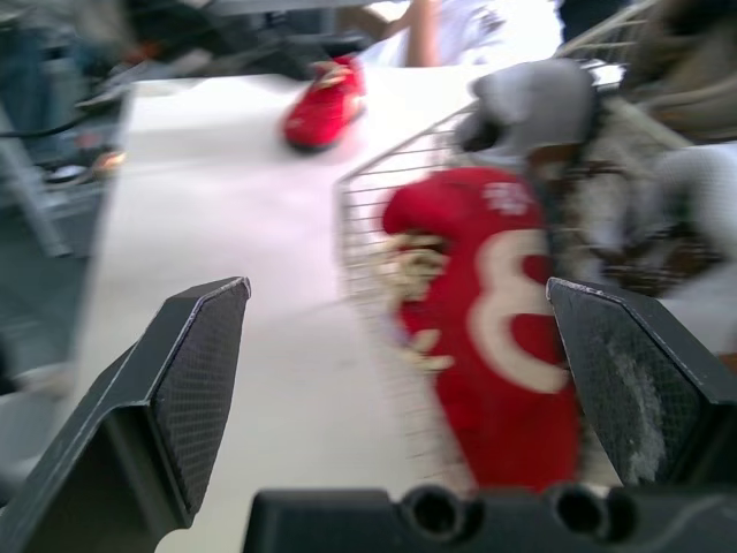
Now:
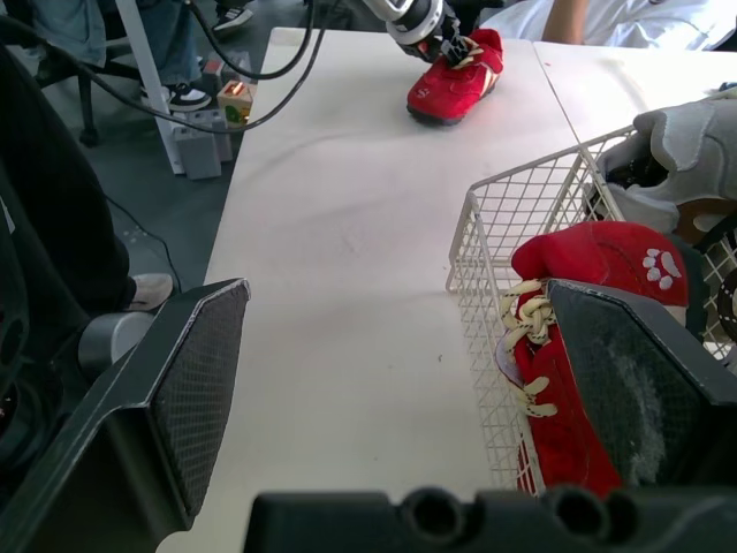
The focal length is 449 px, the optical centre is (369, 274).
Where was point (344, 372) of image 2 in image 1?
[252, 399]
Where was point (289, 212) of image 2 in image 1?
[172, 251]
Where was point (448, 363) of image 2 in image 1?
[359, 366]
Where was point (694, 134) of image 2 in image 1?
[523, 88]
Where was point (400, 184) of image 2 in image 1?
[285, 207]
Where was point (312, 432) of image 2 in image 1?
[224, 470]
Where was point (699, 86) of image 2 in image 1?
hidden
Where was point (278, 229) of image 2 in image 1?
[161, 270]
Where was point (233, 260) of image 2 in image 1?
[113, 310]
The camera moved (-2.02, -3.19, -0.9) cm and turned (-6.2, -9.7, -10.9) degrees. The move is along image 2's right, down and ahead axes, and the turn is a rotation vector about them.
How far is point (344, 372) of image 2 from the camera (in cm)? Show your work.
In image 1: (252, 399)
Lens distortion: small
Without the rotation = (252, 399) rotated by (6.2, 9.7, 10.9) degrees = (316, 329)
Disparity in y = 329 − 372 = -43 px
Pixels from centre = 329 − 274 = 55 px
Depth = (focal length × move down − pixels from centre × move ahead) / disparity = (449 × (-3.19) − 55 × (-0.9)) / (-43) = (-1432.31 − (-49.5)) / (-43) = -1382.81 / (-43) = 32.2 cm
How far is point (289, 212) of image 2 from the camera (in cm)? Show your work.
In image 1: (172, 251)
Lens distortion: small
Without the rotation = (172, 251) rotated by (6.2, 9.7, 10.9) degrees = (266, 176)
Disparity in y = 176 − 212 = -36 px
Pixels from centre = 176 − 274 = -98 px
Depth = (focal length × move down − pixels from centre × move ahead) / disparity = (449 × (-3.19) − (-98) × (-0.9)) / (-36) = (-1432.31 − 88.2) / (-36) = -1520.51 / (-36) = 42.2 cm
